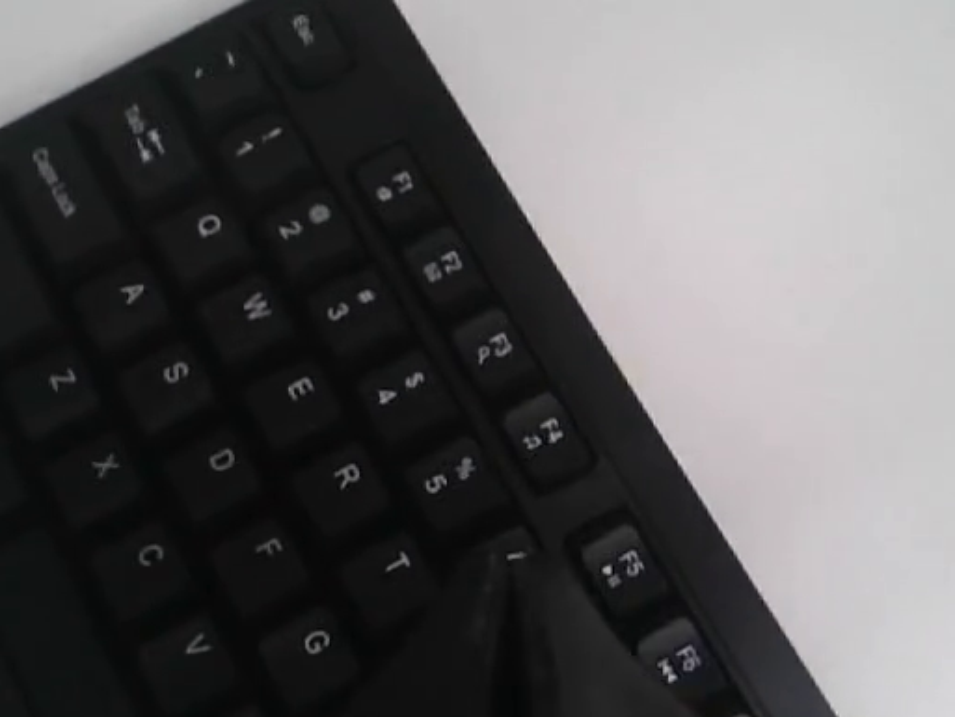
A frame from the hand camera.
the keyboard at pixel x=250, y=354 observed depth - 173 mm
the keyboard left/right of gripper - left
the keyboard vertical misalignment, end effector frame - up 23 mm
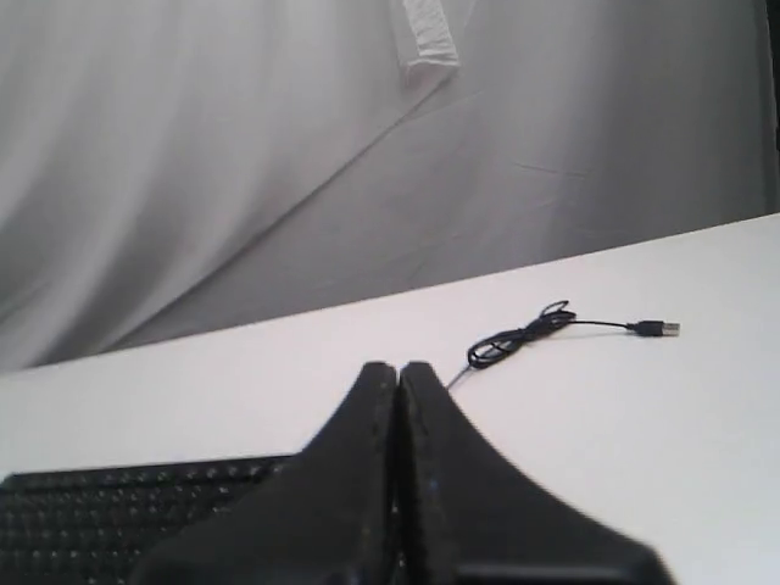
the keyboard at pixel x=79, y=527 observed depth - 458 mm
the keyboard at pixel x=79, y=527 left/right of gripper - left
the keyboard at pixel x=79, y=527 vertical misalignment, end effector frame - down 269 mm
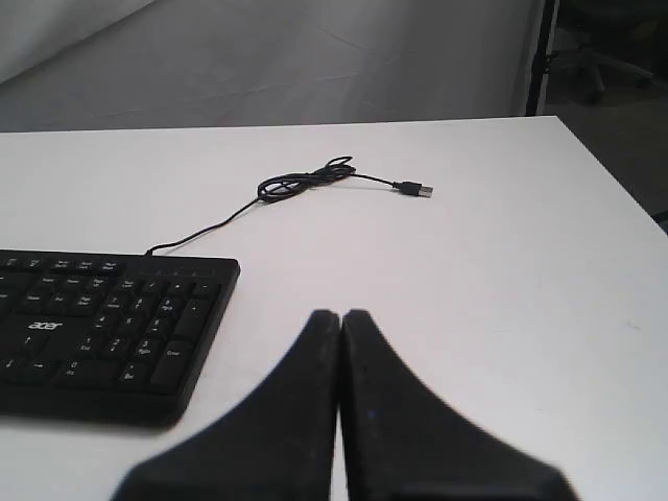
the keyboard at pixel x=108, y=334 observed depth - 332 mm
the keyboard at pixel x=108, y=334 left/right of gripper - left
